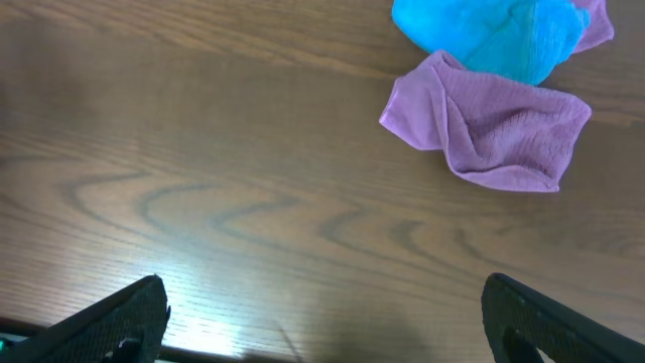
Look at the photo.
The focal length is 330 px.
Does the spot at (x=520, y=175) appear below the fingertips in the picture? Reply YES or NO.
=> NO
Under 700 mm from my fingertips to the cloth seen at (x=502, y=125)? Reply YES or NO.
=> YES
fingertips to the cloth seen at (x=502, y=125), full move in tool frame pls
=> 223 mm right, then 34 mm down, then 323 mm forward
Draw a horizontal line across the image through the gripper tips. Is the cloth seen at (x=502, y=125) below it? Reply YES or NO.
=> NO
